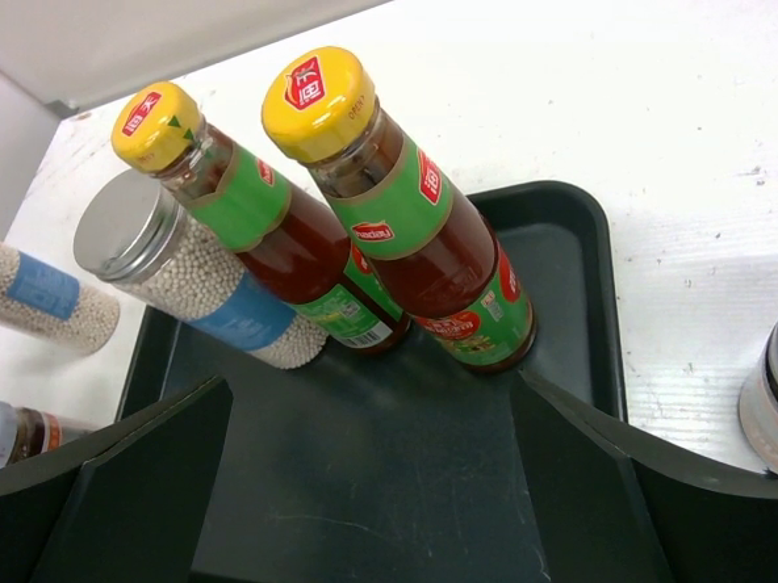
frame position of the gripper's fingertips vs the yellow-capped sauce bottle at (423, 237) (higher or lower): lower
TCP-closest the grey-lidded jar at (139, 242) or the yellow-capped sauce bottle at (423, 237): the yellow-capped sauce bottle
